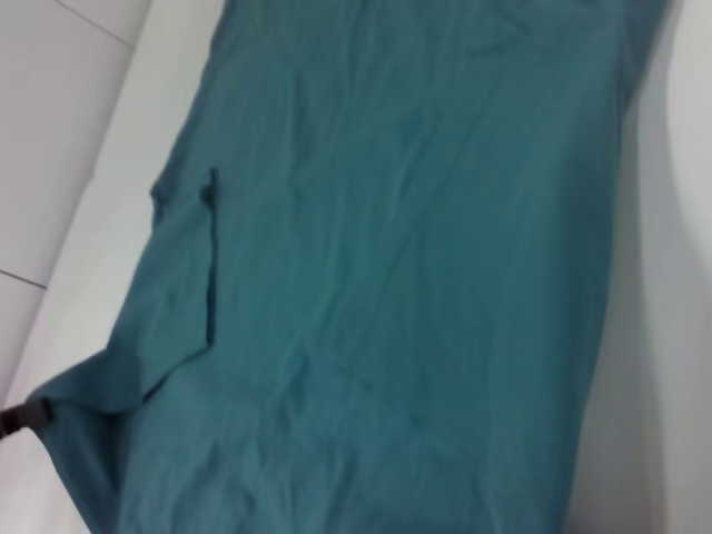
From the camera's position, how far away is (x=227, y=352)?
43.0 centimetres

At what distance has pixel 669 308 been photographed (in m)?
0.226

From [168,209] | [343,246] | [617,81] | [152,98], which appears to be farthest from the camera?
[152,98]

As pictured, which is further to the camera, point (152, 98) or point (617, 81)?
point (152, 98)

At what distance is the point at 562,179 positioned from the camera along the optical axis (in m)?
0.268

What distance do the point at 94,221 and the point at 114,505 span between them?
1.500ft

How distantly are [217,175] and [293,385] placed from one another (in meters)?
0.256

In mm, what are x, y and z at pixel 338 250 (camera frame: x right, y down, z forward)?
(-13, -11, 376)

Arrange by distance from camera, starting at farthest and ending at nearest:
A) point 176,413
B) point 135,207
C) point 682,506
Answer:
point 135,207 > point 176,413 > point 682,506

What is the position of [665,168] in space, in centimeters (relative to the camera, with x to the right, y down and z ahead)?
(10.9, -3.7, 24.6)

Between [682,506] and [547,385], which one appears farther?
[547,385]

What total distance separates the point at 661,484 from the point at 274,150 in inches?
14.05

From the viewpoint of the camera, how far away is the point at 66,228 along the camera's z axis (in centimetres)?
92.9

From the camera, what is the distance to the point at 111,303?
665 millimetres

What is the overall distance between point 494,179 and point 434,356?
83 mm

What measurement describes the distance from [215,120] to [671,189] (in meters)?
0.458

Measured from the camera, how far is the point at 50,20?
944 millimetres

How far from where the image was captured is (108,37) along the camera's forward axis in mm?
1001

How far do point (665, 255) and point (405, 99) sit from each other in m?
0.191

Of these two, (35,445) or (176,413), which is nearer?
(176,413)

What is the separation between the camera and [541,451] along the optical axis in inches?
9.11

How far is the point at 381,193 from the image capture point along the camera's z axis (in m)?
0.366

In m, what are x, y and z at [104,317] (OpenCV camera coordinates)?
(-0.254, 0.047, 0.668)
